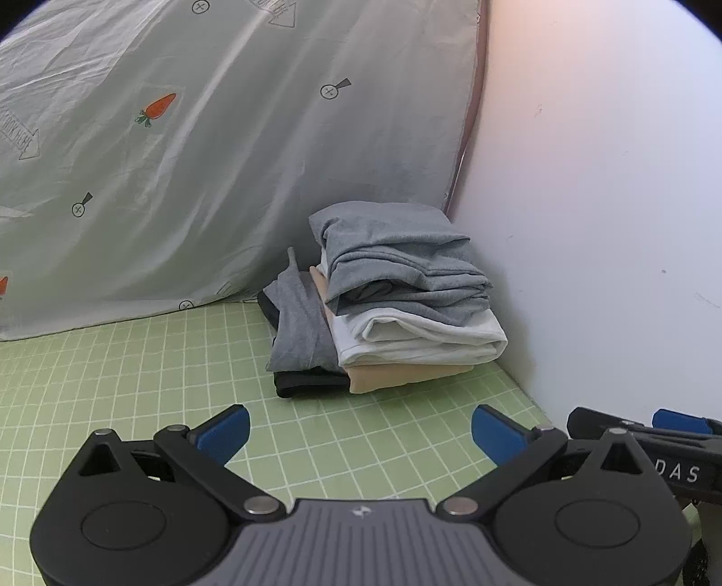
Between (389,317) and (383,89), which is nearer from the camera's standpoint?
(389,317)

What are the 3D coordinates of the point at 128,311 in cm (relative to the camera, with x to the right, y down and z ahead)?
(-45.0, -2.5, 53.7)

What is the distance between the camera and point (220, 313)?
1.951ft

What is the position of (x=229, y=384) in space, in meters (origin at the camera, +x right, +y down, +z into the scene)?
(-0.191, 0.087, 0.453)

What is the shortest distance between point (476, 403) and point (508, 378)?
98 mm

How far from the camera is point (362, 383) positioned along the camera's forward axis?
0.406m

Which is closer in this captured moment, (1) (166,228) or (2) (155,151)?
(2) (155,151)

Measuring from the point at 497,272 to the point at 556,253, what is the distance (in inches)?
5.20

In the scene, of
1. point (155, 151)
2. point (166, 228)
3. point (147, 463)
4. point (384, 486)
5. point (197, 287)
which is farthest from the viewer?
point (197, 287)

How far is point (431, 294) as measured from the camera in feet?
1.273

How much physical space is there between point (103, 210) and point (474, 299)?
1.987 ft

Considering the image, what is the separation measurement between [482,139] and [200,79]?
19.34 inches

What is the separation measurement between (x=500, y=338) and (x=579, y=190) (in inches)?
9.45

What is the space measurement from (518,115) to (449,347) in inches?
15.83

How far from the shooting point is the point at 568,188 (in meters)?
0.384

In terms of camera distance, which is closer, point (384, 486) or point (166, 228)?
point (384, 486)

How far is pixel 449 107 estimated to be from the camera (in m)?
0.497

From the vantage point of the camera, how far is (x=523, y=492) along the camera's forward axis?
5.9 cm

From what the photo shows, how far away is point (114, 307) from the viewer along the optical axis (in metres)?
0.525

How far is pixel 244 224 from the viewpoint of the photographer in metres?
0.530

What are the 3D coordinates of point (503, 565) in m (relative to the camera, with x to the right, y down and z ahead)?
(0.023, 0.040, 0.041)

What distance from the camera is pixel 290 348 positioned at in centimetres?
41.8

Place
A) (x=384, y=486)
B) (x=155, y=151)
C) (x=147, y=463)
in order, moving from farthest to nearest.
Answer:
(x=155, y=151), (x=384, y=486), (x=147, y=463)
